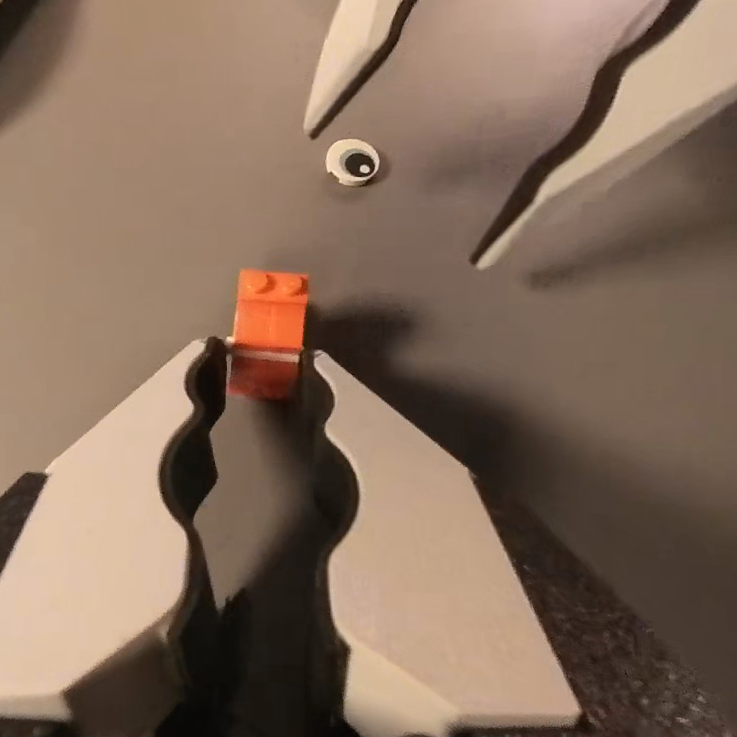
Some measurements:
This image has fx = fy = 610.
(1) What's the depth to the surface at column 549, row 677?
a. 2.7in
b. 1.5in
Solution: a. 2.7in
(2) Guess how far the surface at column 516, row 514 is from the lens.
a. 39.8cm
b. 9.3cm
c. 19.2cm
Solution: b. 9.3cm
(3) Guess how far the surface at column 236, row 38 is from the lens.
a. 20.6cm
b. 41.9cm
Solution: a. 20.6cm
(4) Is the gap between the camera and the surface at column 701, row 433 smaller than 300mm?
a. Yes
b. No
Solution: a. Yes
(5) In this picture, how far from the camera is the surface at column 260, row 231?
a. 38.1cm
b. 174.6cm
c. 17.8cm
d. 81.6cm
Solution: c. 17.8cm
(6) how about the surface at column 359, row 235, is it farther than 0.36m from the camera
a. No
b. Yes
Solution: a. No
